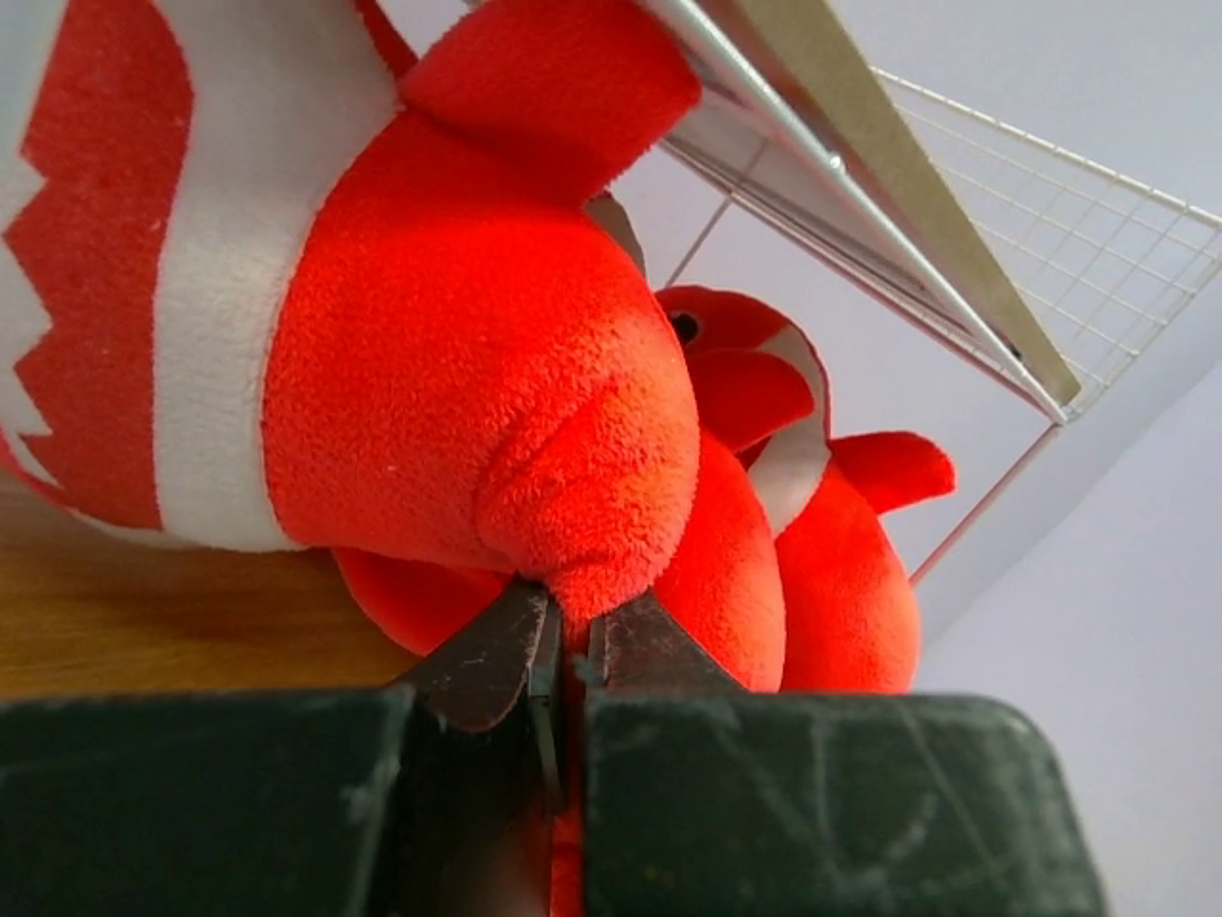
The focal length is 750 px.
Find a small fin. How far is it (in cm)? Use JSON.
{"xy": [898, 469], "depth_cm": 27.4}
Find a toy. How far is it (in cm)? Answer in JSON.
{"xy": [825, 488], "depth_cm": 26.5}
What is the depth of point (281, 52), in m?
0.12
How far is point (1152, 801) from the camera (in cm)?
80.0
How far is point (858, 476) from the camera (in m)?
0.28
